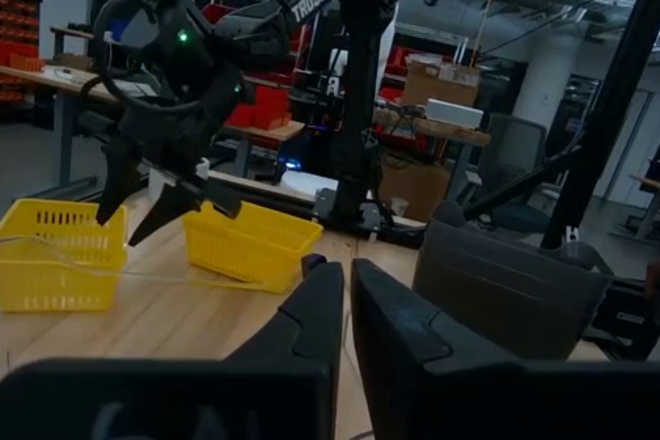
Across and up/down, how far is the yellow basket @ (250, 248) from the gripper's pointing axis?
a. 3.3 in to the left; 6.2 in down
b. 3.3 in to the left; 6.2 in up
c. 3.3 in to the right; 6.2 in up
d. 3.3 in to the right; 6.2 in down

a. 3.3 in to the left; 6.2 in down

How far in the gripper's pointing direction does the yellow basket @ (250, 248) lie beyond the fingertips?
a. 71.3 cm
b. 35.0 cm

b. 35.0 cm

